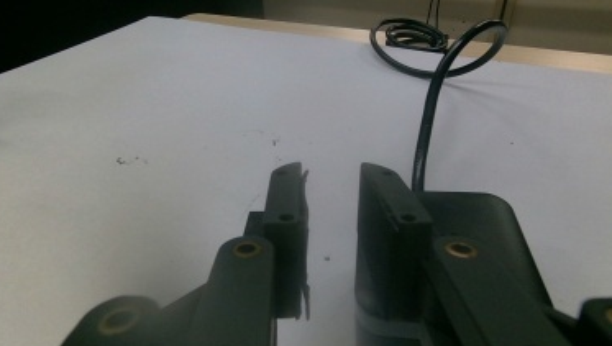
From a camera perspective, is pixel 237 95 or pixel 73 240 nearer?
pixel 73 240

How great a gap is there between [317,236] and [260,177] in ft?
0.23

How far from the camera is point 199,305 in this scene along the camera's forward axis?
5.8 centimetres

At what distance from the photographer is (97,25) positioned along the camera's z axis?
32.88 inches

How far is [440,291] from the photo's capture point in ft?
0.21

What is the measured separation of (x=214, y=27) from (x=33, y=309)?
1.555ft

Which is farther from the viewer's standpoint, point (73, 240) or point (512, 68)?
point (512, 68)

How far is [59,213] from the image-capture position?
249 mm

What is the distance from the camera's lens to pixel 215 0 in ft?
3.85

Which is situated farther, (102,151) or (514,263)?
(102,151)

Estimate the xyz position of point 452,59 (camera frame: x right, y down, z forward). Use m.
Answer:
(0.089, -0.069, 0.218)

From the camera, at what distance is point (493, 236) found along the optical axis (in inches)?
4.96

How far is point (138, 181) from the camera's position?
0.27 metres

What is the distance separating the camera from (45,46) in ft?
2.45

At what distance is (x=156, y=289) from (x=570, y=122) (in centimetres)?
31.1

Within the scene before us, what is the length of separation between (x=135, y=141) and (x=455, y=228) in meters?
0.28

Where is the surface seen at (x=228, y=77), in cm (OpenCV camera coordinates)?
(-8.7, -10.7, 40.0)

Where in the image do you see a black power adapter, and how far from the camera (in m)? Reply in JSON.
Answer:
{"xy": [484, 220], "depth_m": 0.135}
